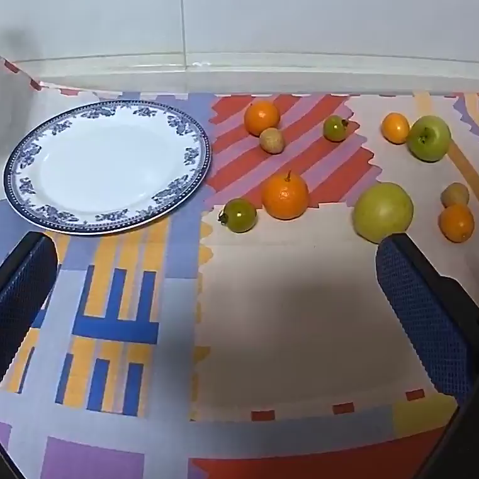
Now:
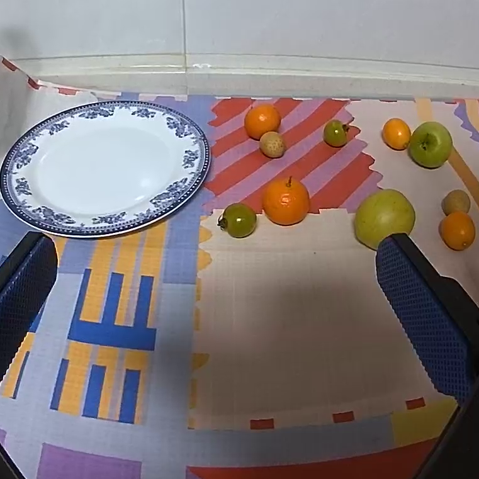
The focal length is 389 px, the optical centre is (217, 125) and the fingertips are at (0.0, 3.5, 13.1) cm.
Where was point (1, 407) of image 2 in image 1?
[6, 402]
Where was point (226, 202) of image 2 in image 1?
[227, 198]
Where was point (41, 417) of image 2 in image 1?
[46, 411]
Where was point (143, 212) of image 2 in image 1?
[145, 209]
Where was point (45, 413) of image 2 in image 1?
[49, 407]
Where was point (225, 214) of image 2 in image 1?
[226, 210]
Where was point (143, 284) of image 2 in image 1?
[145, 279]
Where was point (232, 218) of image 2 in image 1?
[232, 213]
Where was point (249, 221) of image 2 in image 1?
[249, 216]
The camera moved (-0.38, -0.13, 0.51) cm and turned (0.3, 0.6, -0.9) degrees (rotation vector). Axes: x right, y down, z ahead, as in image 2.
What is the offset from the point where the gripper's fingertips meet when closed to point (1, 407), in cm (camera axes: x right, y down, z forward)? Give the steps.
In image 1: (6, 402)
Lens distortion: too large to triangulate
Estimated depth ≈ 17.2 cm
Right of the camera ≈ -14.0 cm
Down from the camera ≈ 18.3 cm
Offset = (right, down, depth) - fingertips = (-14.0, 18.3, 17.2) - (0.0, 3.5, 13.1) = (-14.0, 14.8, 4.1) cm
Between the fingers? no
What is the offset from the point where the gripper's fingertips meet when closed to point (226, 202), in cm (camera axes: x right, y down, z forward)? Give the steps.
In image 1: (227, 198)
Lens distortion: small
Corrected for the turn = (227, 198) rotated by (-0.3, -0.6, 0.9) degrees = (222, 200)
Disparity in x = 222 - 226 = -4 px, too small to triangulate
Estimated depth ≈ 34.2 cm
Right of the camera = (x - centre x) · depth / focal length = (226 - 217) · 34.2 / 389 = 0.8 cm
Down from the camera = (y - centre y) · depth / focal length = (202 - 125) · 34.2 / 389 = 6.8 cm
Offset = (right, down, depth) - fingertips = (0.8, 6.8, 34.2) - (0.0, 3.5, 13.1) = (0.8, 3.3, 21.1) cm
Between the fingers? no
